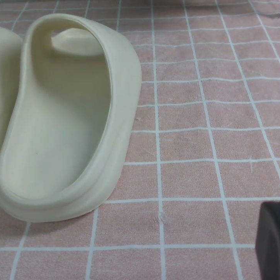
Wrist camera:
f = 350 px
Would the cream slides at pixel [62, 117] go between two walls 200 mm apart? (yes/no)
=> yes
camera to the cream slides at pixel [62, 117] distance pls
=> Roughly 32.1 cm.
